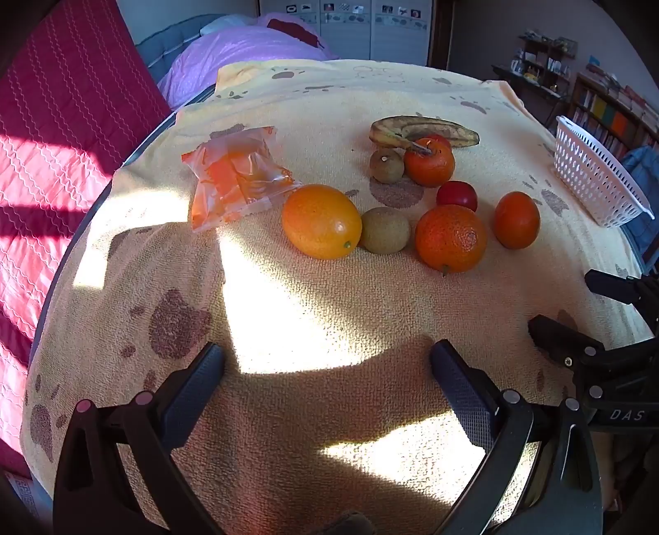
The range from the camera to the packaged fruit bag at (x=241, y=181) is 132 millimeters.
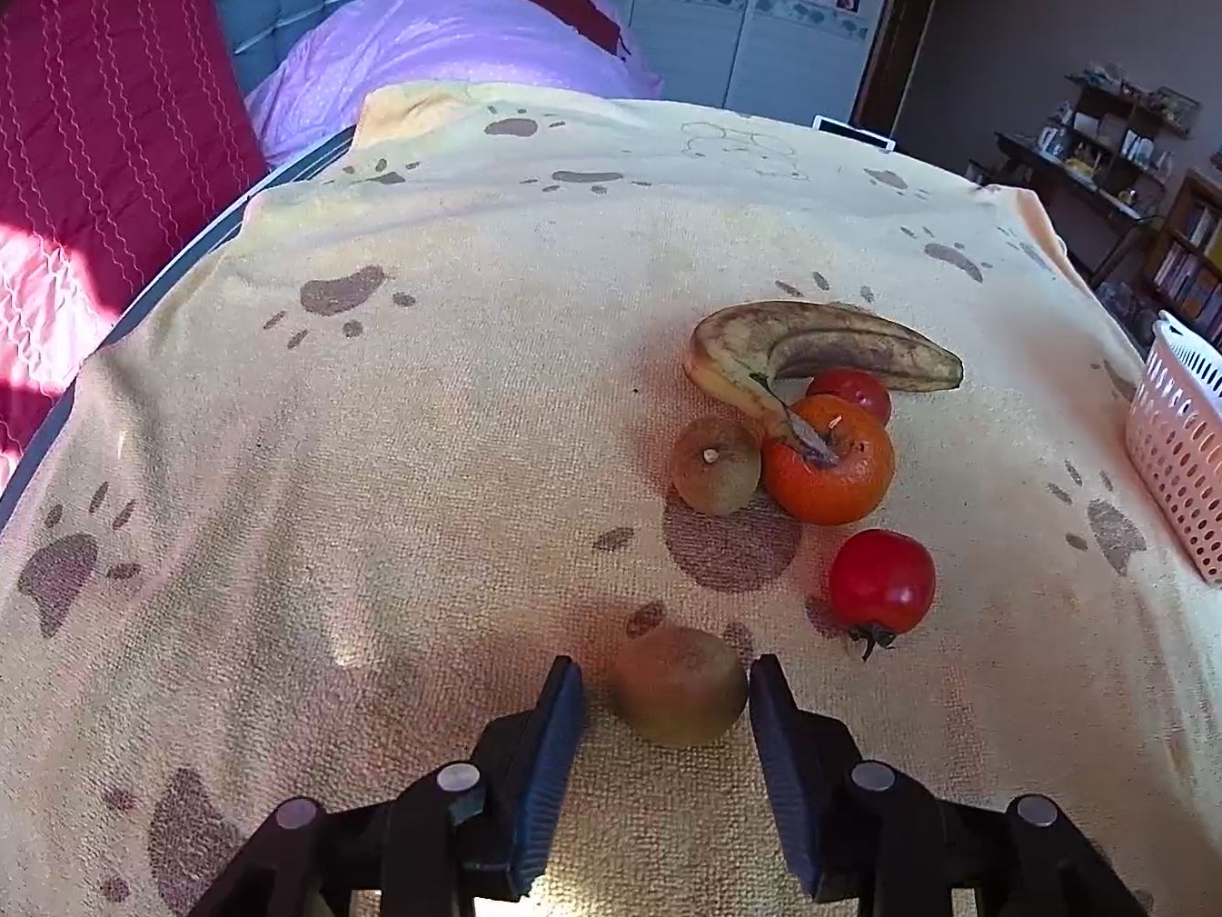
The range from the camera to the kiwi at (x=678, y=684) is 112 millimeters.
